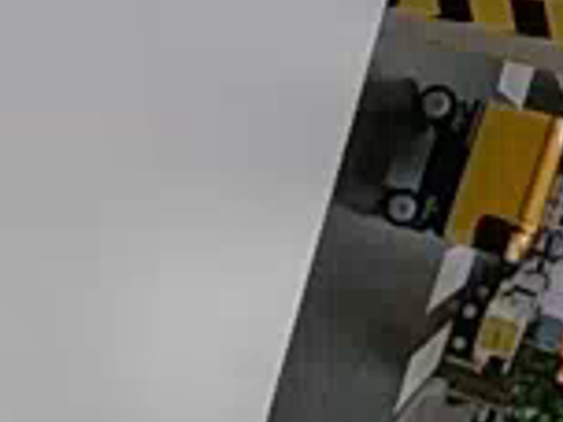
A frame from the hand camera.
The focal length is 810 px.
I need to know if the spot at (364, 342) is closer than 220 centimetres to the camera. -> no
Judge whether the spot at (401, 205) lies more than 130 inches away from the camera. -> yes
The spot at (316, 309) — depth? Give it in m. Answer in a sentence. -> Relative to the camera, the spot at (316, 309) sits at a depth of 3.630 metres.
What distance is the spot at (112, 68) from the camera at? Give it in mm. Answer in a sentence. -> Along the camera's viewing axis, the spot at (112, 68) is 276 millimetres out.
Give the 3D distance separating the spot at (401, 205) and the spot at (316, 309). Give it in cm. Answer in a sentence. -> The distance separating the spot at (401, 205) and the spot at (316, 309) is roughly 82.5 centimetres.
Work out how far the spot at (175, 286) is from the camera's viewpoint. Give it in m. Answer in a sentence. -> Looking through the camera, the spot at (175, 286) is about 0.371 metres away.
